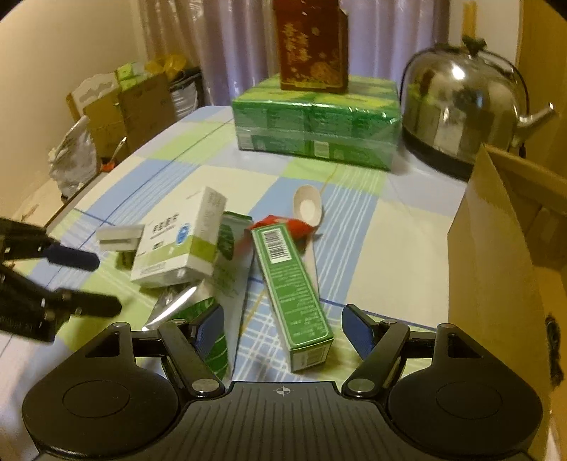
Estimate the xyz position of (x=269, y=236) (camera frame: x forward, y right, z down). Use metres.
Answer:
(0.223, -0.010, -0.008)

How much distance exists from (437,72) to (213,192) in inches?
15.56

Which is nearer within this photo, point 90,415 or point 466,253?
point 90,415

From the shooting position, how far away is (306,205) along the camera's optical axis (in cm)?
31.6

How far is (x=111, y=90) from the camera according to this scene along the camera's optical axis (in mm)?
1065

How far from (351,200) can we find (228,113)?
429 mm

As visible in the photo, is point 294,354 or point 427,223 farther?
point 427,223

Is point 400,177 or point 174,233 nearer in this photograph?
point 174,233

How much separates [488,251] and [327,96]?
0.324m

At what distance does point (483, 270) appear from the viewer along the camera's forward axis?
15.5 cm

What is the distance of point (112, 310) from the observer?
0.157m

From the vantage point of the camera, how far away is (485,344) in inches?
4.74

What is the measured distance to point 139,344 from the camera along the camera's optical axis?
0.083 meters

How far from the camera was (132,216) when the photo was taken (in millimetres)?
346

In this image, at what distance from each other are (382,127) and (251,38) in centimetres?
121.0

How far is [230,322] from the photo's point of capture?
0.699 ft

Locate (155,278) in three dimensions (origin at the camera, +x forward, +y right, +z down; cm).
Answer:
(21.2, -10.9, 2.8)

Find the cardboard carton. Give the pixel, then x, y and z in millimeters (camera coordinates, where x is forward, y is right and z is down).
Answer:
[496, 255], at (137, 146, 7)
